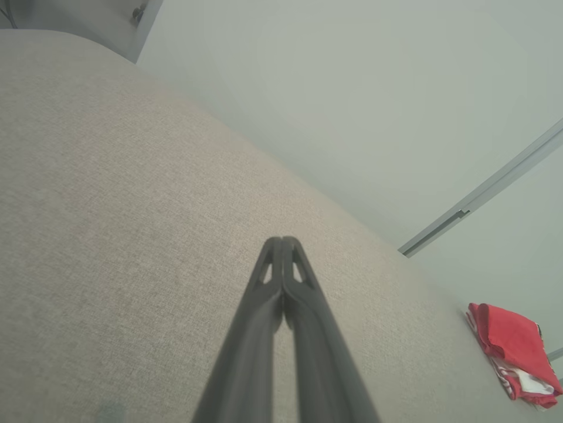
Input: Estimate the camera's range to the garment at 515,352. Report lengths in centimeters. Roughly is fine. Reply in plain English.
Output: In camera coordinates, the garment at 515,352 has a depth of 48 centimeters.
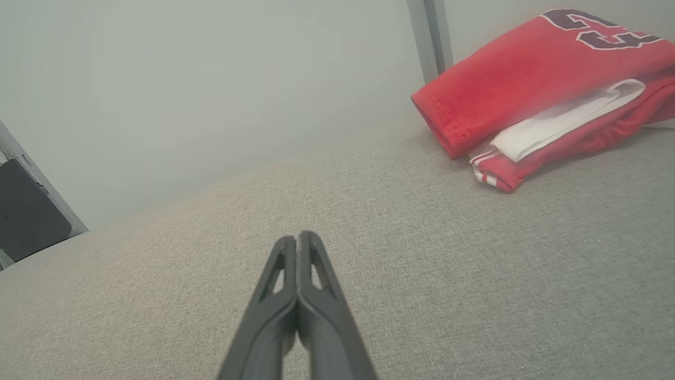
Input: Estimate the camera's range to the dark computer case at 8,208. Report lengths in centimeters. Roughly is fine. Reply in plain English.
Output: In camera coordinates, the dark computer case at 8,208 has a depth of 143 centimeters.
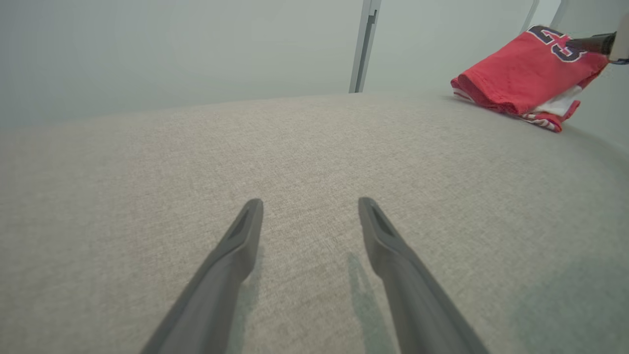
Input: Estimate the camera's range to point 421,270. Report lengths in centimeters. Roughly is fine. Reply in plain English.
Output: In camera coordinates, point 421,270 has a depth of 7 centimeters.
